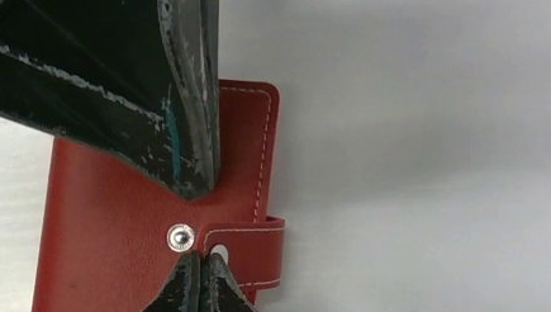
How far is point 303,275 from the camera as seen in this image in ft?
0.626

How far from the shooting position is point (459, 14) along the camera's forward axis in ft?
0.658

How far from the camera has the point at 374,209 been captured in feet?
0.634

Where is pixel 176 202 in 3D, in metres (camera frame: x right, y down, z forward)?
(-0.031, 0.015, 0.170)

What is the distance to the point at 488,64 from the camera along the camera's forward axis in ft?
0.652

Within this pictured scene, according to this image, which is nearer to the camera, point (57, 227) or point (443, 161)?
point (57, 227)

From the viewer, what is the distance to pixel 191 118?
5.19 inches

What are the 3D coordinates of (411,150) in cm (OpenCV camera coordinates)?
(4.6, -0.2, 19.6)

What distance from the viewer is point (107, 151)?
146 mm

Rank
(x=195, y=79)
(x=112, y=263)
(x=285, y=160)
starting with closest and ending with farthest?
(x=195, y=79)
(x=112, y=263)
(x=285, y=160)

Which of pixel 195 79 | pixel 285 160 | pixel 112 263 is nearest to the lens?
pixel 195 79

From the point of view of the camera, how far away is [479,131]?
196 mm

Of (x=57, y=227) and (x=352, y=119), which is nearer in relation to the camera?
(x=57, y=227)

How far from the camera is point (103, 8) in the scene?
0.369 feet

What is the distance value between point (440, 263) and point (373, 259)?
22mm

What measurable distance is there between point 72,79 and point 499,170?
0.470 ft

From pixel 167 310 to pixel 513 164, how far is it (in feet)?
0.465

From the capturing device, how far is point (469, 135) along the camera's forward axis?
0.644 feet

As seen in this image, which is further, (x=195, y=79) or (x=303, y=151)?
(x=303, y=151)

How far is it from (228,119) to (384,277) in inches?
2.99

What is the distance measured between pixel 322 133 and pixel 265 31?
4.2cm

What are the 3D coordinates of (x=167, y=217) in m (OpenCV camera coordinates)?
(-0.034, 0.019, 0.169)

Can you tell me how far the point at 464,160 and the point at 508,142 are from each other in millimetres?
16
